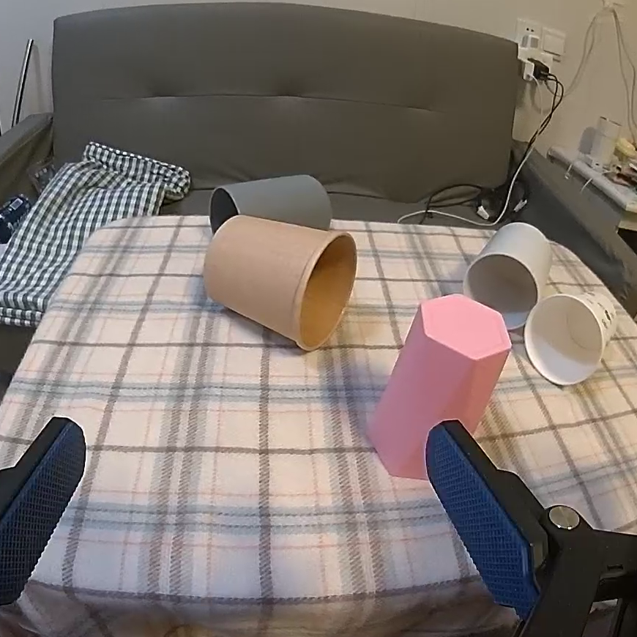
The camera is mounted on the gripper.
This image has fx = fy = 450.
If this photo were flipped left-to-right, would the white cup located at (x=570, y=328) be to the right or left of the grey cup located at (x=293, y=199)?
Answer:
left
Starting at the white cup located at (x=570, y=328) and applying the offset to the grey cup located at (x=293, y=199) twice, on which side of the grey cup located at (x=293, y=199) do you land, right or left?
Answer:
left
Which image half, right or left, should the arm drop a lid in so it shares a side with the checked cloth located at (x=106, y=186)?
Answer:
left
